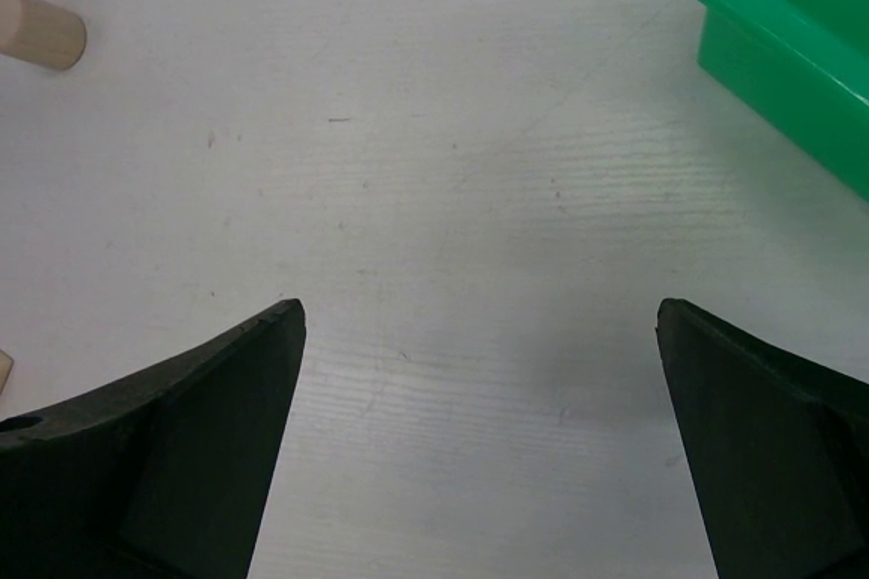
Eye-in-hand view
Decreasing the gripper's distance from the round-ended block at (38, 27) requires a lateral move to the left.
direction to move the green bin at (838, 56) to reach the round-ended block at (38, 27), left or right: left
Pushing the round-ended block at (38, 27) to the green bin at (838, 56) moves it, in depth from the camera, closer
